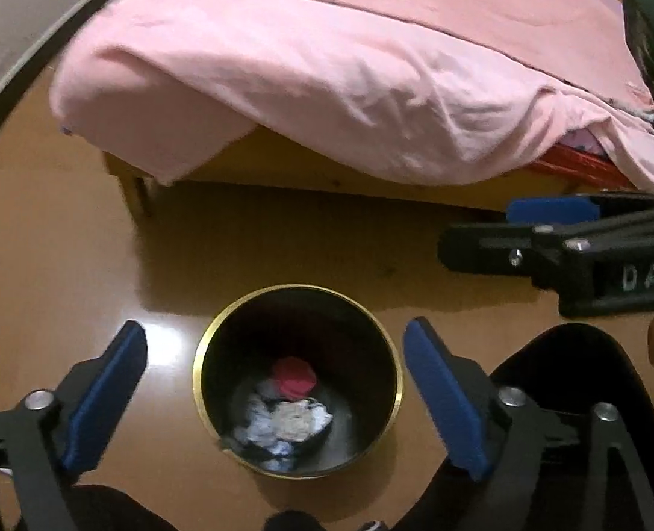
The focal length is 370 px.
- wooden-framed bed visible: Yes
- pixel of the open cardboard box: Not in this picture
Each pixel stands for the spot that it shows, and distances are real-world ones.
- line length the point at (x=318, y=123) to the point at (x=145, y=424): 54.3 centimetres
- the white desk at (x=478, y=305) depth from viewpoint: White desk not visible
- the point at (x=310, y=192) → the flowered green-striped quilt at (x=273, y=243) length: Not visible
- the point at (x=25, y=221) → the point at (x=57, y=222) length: 9.1 centimetres
